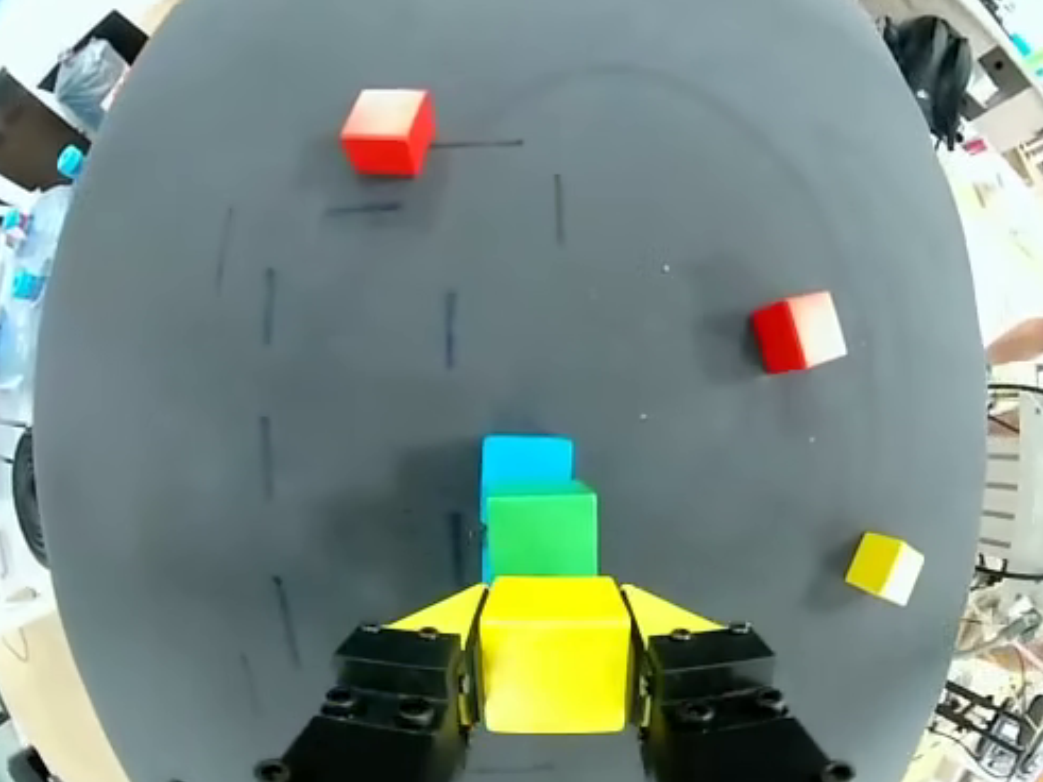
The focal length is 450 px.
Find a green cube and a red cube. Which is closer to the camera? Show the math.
Green cube: pixel (540, 523), depth ≈ 11.9 cm
Red cube: pixel (389, 126), depth ≈ 14.2 cm
Compare the depths: 11.9 < 14.2
Closer to the camera: green cube
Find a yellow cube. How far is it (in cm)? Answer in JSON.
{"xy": [555, 634], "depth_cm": 8.3}
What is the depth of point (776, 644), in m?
0.193
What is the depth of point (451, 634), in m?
0.080
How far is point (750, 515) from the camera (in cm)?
19.1
